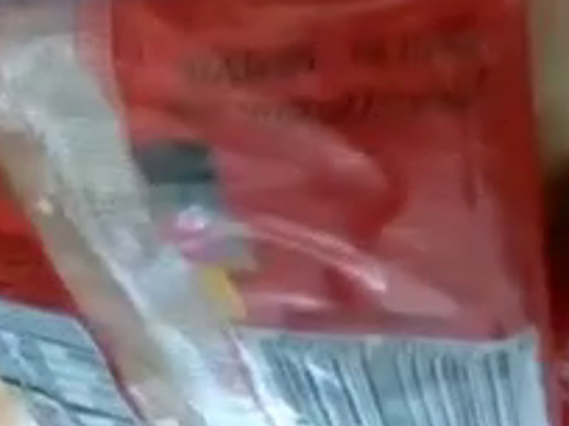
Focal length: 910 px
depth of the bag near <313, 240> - 10.7 centimeters
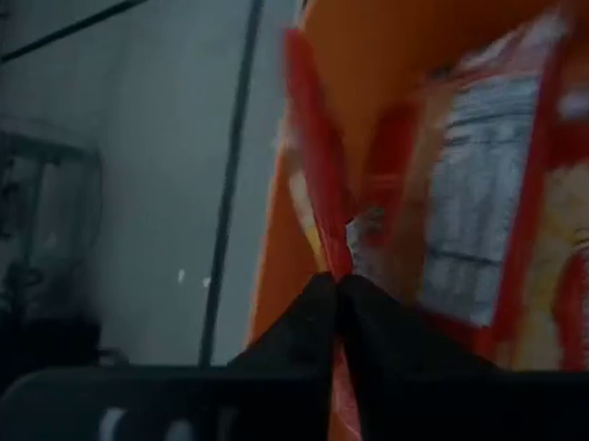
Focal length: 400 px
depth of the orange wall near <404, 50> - 22.7 centimeters
